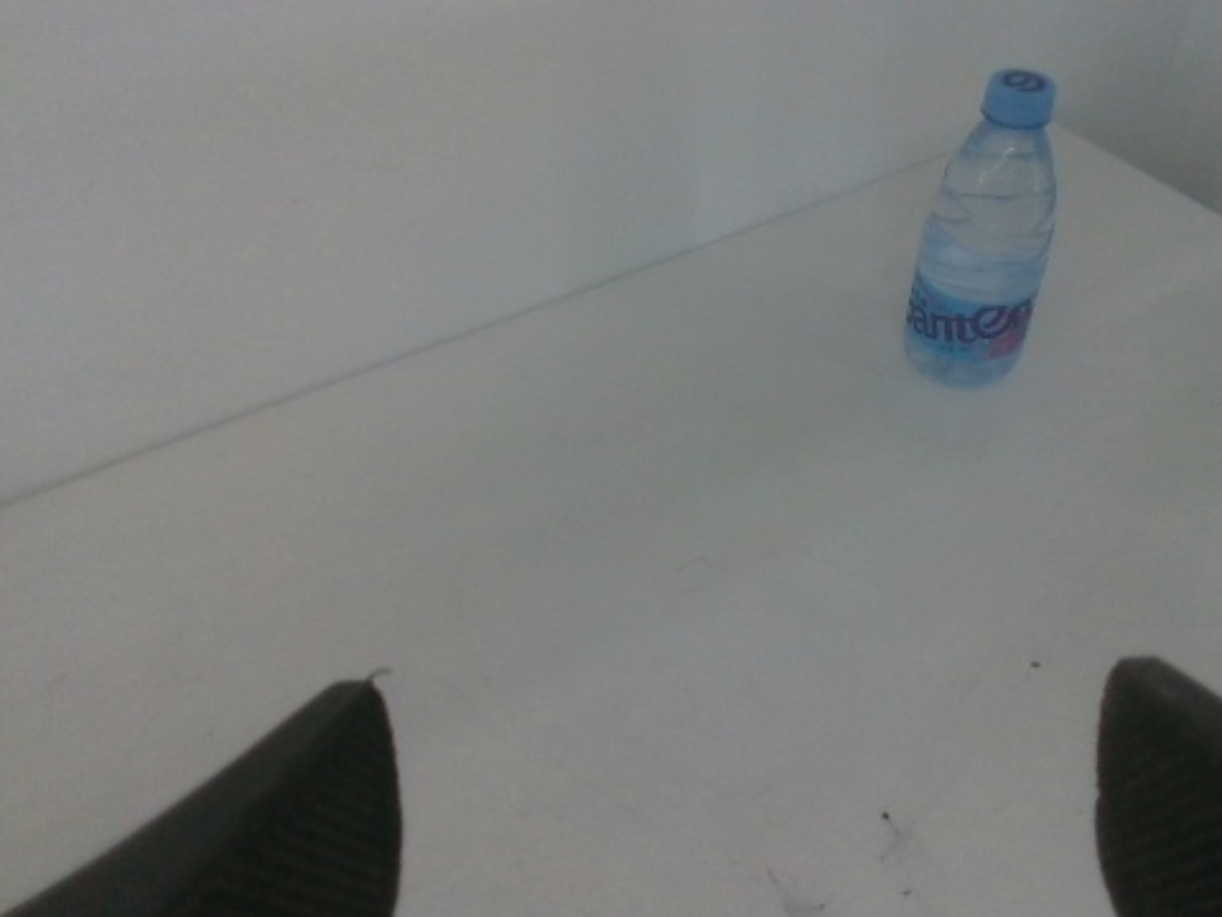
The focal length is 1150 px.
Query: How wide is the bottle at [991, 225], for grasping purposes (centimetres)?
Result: 6.0 centimetres
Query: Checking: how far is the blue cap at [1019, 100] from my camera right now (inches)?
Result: 20.3 inches
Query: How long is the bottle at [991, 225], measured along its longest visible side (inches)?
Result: 6.5 inches
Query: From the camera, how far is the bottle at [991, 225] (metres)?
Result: 0.552 metres
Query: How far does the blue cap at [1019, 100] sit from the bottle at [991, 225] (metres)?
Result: 0.061 metres
